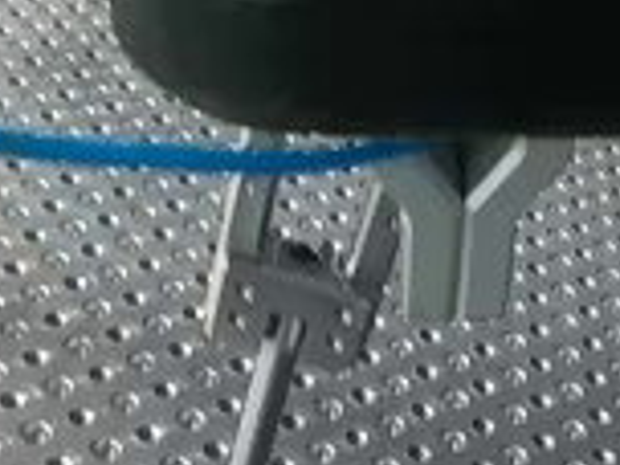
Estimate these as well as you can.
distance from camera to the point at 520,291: 46.3 cm.
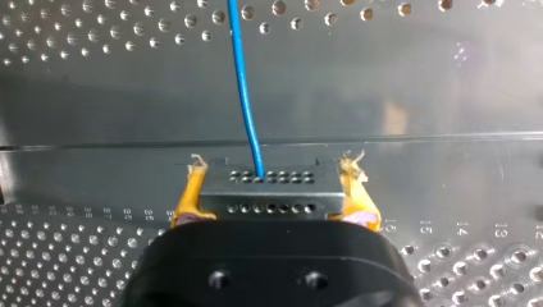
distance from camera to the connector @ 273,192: 10.8 cm.
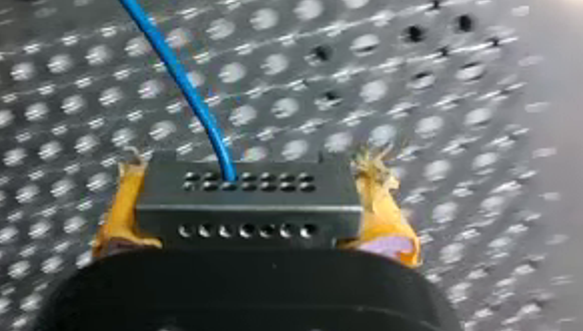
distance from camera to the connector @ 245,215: 11.1 cm.
